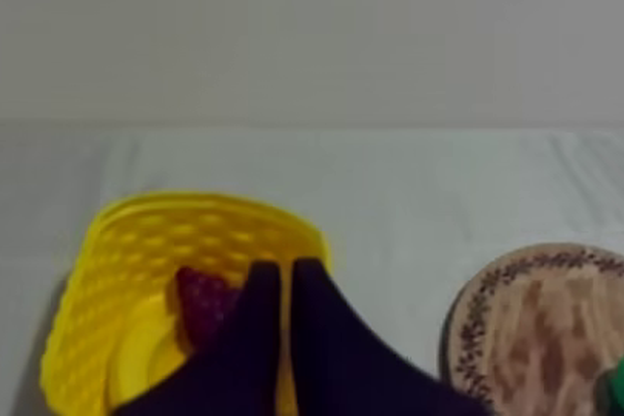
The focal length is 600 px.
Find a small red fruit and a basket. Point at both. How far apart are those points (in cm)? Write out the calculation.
Small red fruit: pixel (202, 295), depth ~ 49.7 cm
Basket: pixel (102, 313), depth ~ 45.6 cm
Gap across the image ~ 7.9 cm
Depth gap = 49.7 - 45.6 = 4.1 cm
Total distance = sqrt(gap across the image**2 + depth gap**2) = sqrt(7.9**2 + 4.1**2) = 8.9 cm
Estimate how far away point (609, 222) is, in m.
0.674
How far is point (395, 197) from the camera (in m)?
0.701
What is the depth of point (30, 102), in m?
0.762
